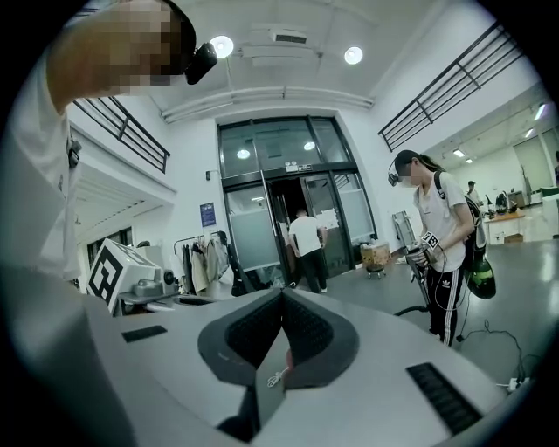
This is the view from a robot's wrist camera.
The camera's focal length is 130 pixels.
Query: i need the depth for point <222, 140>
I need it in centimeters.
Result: 298.6 cm
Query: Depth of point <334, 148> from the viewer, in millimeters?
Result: 3389 mm
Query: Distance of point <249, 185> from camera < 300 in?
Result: yes
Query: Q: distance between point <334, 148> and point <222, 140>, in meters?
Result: 3.140 m
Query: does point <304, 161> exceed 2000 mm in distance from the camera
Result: yes
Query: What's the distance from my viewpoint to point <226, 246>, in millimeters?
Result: 2163 mm
